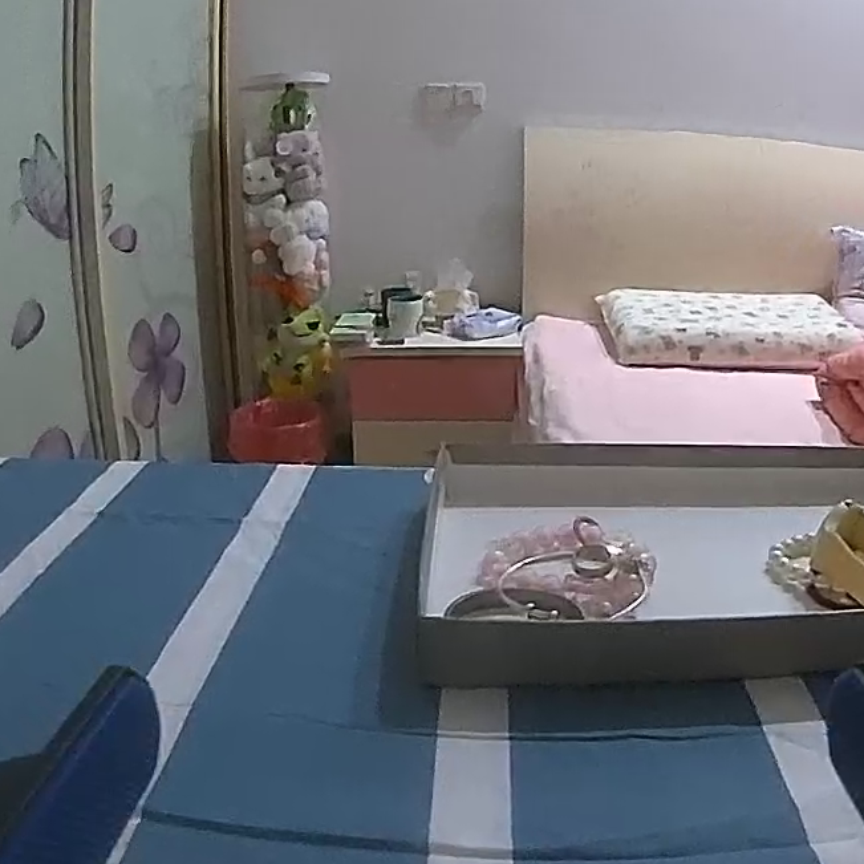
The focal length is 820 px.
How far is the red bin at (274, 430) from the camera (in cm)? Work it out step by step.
Actual size ≈ 26.4 cm
Opposite edges: (228, 431), (327, 431)
Apparent size = 327 − 228 = 99 px
Depth = focal length × actual size / apparent size = 820 × 26.4 / 99 = 218.7 cm
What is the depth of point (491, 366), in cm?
208.9
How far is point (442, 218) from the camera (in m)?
2.29
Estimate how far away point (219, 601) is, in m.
0.39
